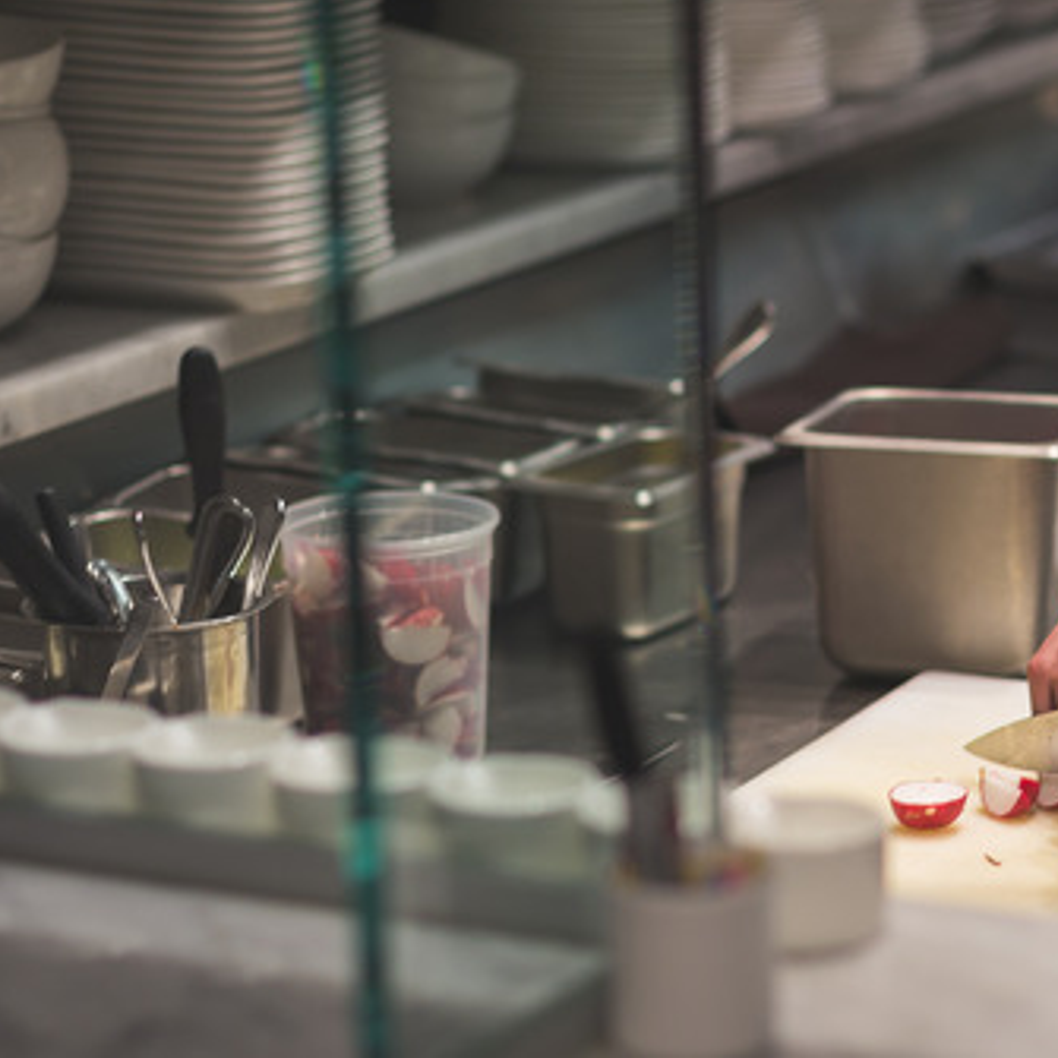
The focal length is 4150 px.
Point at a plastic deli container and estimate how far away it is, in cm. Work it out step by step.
Pixel: (396, 611)
Edges: (364, 494), (456, 753)
Apparent span = √((456 − 364)² + (753 − 494)²) = 275 px
Real span ≈ 13.1 cm
Depth = focal length × real span / apparent span = 4150 × 13.1 / 275 = 197.7 cm
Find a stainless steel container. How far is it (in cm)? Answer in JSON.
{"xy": [945, 522], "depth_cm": 258.8}
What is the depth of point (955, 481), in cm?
257.6
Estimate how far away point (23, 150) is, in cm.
241.5
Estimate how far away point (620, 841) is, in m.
1.737
